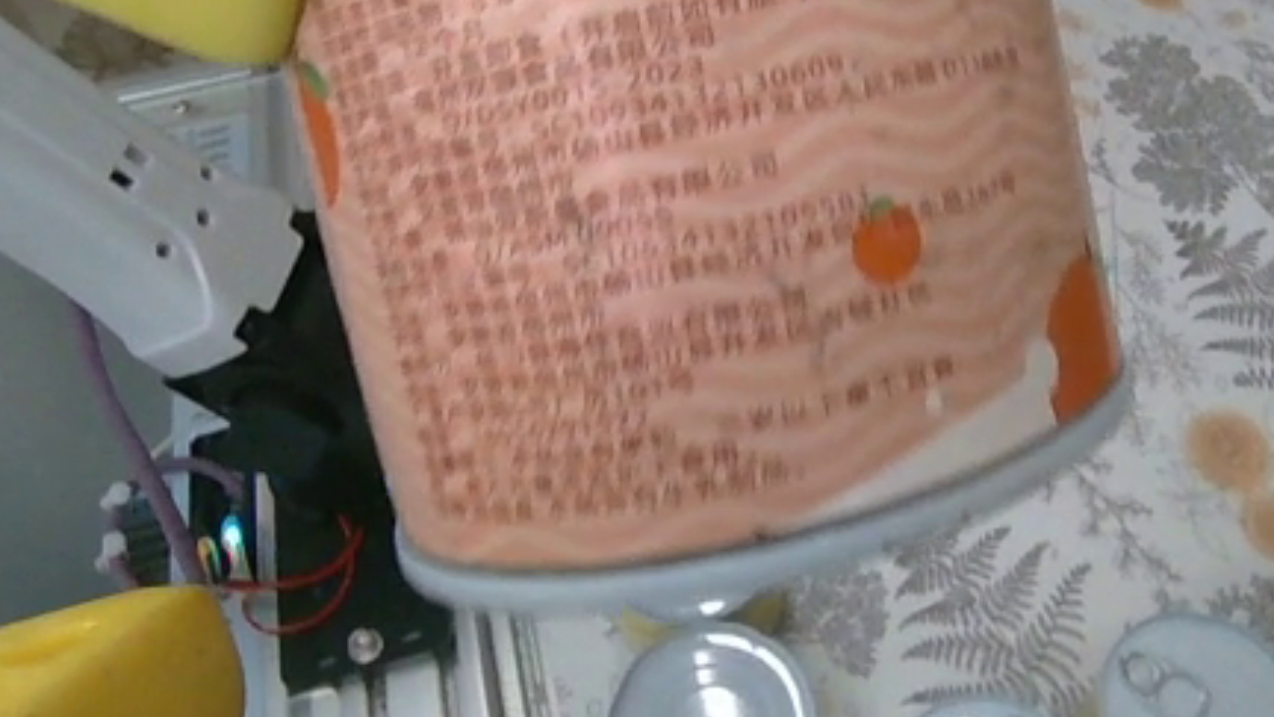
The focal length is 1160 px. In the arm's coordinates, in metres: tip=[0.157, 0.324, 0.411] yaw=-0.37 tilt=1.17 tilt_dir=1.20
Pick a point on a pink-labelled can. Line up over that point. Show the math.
Pink-labelled can: at (691, 140)
Spot straight below the gripper: (810, 635)
Gap right in the image ≈ -0.008 m
Gap up in the image ≈ 0.021 m
Image right, in the arm's axes = (cos(yaw), sin(yaw)) = (cos(-0.37), sin(-0.37)) = (0.932, -0.362)
Image up, in the arm's axes = (-sin(yaw), cos(yaw)) = (0.362, 0.932)
Move = gap right × image right + gap up × image up = -0.008 × (0.932, -0.362) + 0.021 × (0.362, 0.932) = (0.000, 0.022) m
Goal = tip + move = (0.157, 0.324) + (0.000, 0.022) = (0.157, 0.346) m
Distance to move = √(0.000² + 0.022²) = 0.022 m
Already lined up (within 0.02 m)? 0.022 ≥ 0.02, so no
